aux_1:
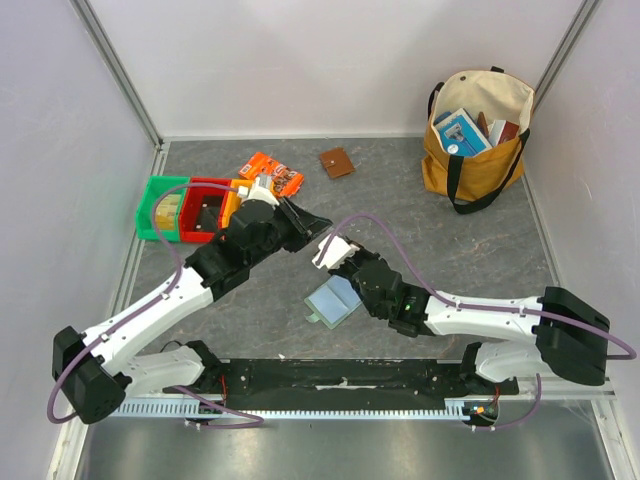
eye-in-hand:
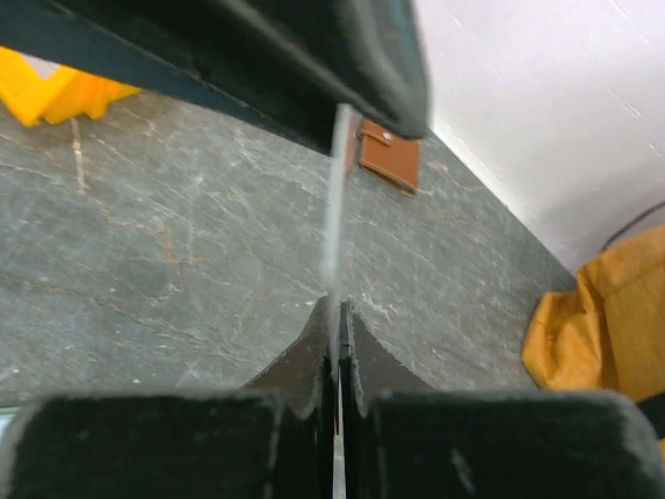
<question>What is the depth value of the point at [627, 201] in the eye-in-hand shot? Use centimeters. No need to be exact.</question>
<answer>58 cm</answer>
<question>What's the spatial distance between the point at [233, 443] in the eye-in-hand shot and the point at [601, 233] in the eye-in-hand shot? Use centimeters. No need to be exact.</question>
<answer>71 cm</answer>
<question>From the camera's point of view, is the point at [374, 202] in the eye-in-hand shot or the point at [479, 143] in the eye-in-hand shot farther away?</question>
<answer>the point at [479, 143] in the eye-in-hand shot</answer>
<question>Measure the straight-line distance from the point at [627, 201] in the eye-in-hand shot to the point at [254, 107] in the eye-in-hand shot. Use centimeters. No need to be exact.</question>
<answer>65 cm</answer>
